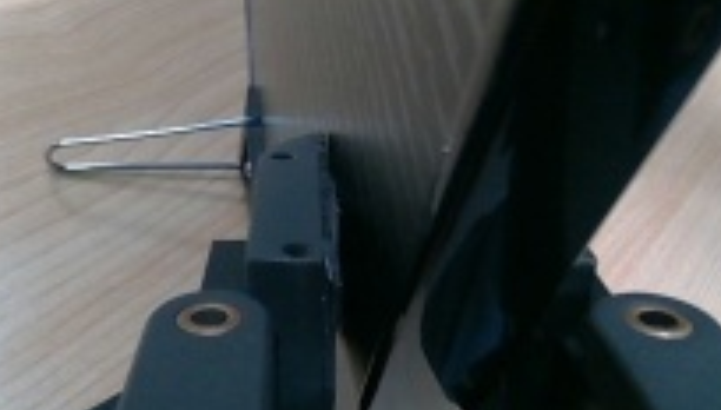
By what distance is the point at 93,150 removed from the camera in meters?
0.266

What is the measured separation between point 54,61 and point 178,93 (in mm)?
48

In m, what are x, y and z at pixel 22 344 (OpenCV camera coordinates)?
(-0.098, 0.041, 0.217)

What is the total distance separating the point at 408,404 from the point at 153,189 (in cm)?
19.7

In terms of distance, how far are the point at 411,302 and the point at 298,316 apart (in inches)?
0.58

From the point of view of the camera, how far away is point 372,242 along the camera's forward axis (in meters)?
0.089

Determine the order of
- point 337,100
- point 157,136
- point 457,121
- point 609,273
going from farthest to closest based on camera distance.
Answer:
point 609,273 > point 157,136 > point 337,100 > point 457,121

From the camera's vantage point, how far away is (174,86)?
0.983 feet

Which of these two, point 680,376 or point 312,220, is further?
point 312,220

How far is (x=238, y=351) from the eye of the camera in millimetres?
72

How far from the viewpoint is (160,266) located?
25.2cm

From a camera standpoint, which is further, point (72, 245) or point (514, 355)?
point (72, 245)

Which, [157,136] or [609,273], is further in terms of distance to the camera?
[609,273]

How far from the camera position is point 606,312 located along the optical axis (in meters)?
0.081

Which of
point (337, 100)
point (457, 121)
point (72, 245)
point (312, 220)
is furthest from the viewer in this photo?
point (72, 245)

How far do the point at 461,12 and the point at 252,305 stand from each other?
0.037 metres

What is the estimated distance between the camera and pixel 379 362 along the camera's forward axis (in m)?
0.086

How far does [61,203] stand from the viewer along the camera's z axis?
248mm

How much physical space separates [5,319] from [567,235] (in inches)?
7.75

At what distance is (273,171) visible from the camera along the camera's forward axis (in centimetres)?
11.0

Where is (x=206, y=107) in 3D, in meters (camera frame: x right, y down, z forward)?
(-0.062, -0.039, 0.301)

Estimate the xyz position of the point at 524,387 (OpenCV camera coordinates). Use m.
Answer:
(0.017, 0.019, 0.084)

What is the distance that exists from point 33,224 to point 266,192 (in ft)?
0.552
